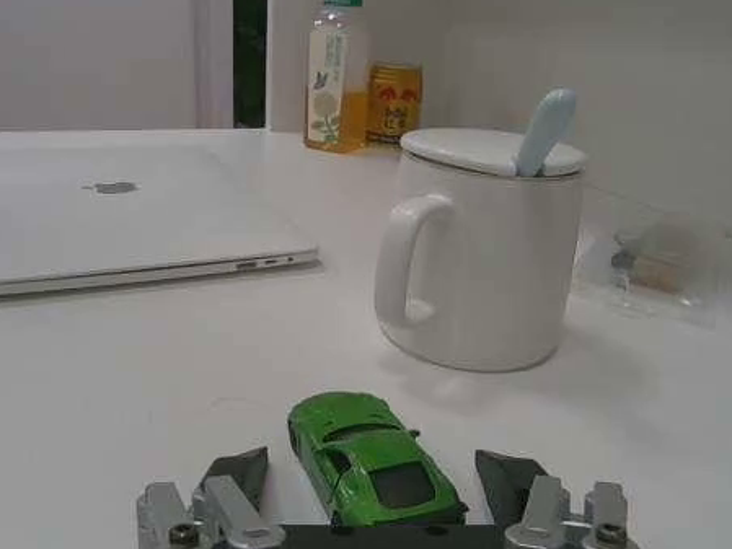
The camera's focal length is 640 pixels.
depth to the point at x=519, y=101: 75.1 cm
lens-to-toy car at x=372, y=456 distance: 19.2 cm
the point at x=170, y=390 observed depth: 25.7 cm
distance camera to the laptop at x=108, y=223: 40.1 cm
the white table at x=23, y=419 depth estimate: 23.0 cm
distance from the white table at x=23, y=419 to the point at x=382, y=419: 13.4 cm
